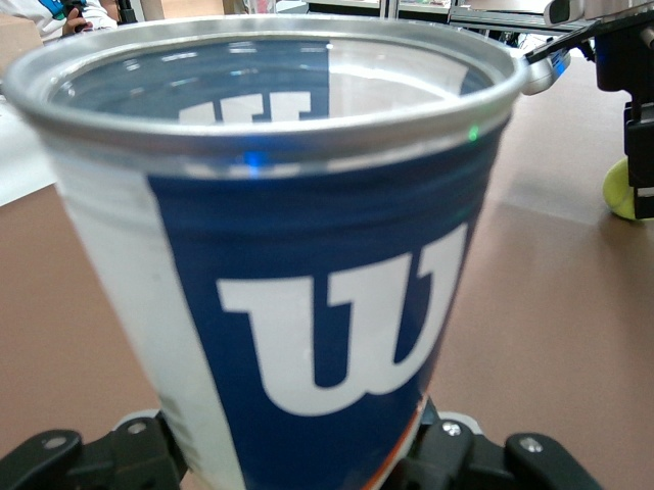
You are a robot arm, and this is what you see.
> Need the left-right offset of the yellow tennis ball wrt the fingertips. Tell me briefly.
Should be 286mm right.
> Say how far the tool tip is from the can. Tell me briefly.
About 131mm straight-line.
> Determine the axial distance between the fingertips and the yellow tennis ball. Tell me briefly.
221mm more.
